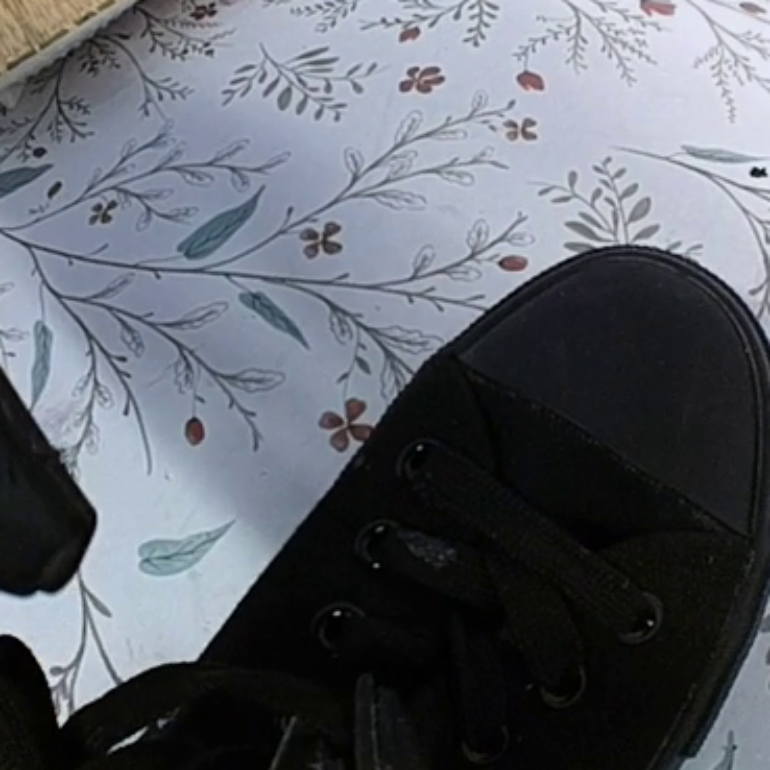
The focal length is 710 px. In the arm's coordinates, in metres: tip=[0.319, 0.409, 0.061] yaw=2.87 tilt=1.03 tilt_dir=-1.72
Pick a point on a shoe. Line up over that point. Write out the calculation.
Shoe: at (491, 643)
Spot straight below the gripper: (400, 730)
Error right in the image ~ 0.022 m
Error up in the image ~ 0.011 m
Image right, in the arm's axes = (cos(yaw), sin(yaw)) = (cos(2.87), sin(2.87)) = (-0.963, 0.268)
Image up, in the arm's axes = (-sin(yaw), cos(yaw)) = (-0.268, -0.963)
Move = error right * image right + error up * image up = 0.022 * (-0.963, 0.268) + 0.011 * (-0.268, -0.963) = (-0.024, -0.005) m
Target = tip + move = (0.319, 0.409) + (-0.024, -0.005) = (0.295, 0.404) m
Length of the move = sqrt((-0.024)**2 + (-0.005)**2) = 0.025 m
Lined up before the move (within 0.02 m)? 0.025 >= 0.02, so no
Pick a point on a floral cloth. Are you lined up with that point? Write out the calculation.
Floral cloth: at (472, 74)
Spot straight below the gripper: (400, 730)
Error right in the image ~ 0.041 m
Error up in the image ~ 0.207 m
Image right, in the arm's axes = (cos(yaw), sin(yaw)) = (cos(2.87), sin(2.87)) = (-0.963, 0.268)
Image up, in the arm's axes = (-sin(yaw), cos(yaw)) = (-0.268, -0.963)
Move = error right * image right + error up * image up = 0.041 * (-0.963, 0.268) + 0.207 * (-0.268, -0.963) = (-0.095, -0.188) m
Target = tip + move = (0.319, 0.409) + (-0.095, -0.188) = (0.224, 0.221) m
Length of the move = sqrt((-0.095)**2 + (-0.188)**2) = 0.211 m
Lined up (within 0.02 m)? 0.211 >= 0.02, so no
